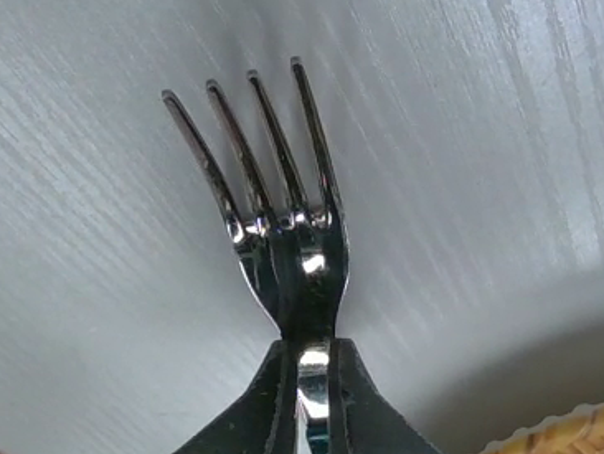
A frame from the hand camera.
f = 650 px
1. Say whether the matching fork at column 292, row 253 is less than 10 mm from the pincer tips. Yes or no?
No.
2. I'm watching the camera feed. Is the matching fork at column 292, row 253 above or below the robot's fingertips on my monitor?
Above.
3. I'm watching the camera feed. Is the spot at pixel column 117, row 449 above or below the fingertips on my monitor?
Below.
